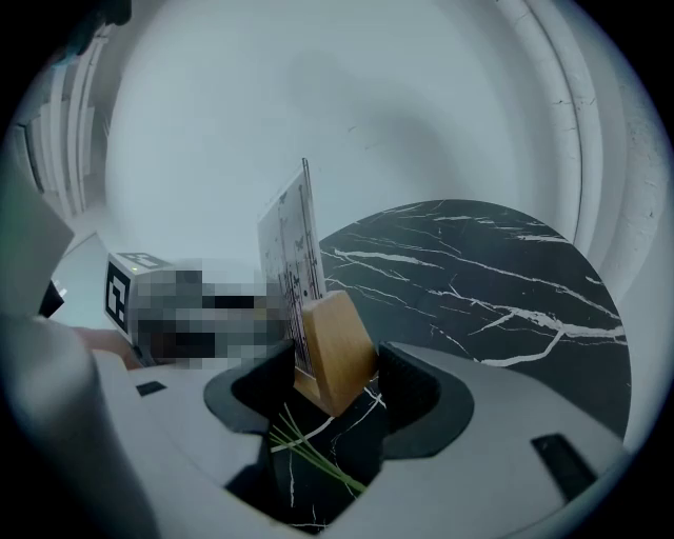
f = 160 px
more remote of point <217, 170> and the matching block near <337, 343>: point <217, 170>
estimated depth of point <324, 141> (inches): 17.0
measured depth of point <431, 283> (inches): 7.8
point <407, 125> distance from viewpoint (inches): 14.1
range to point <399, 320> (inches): 7.2
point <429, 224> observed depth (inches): 12.1
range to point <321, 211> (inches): 22.8
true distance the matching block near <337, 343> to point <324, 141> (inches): 22.4
